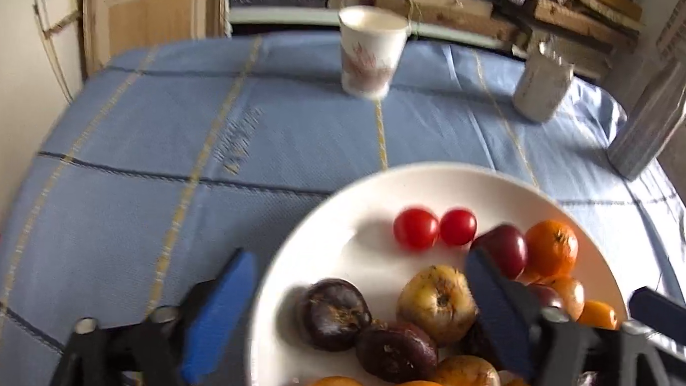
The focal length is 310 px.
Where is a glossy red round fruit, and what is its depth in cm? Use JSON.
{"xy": [458, 222], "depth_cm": 19.6}
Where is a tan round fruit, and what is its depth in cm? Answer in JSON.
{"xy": [469, 378], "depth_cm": 11.7}
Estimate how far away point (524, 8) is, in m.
0.945
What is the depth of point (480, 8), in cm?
103.1
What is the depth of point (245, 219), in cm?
20.8
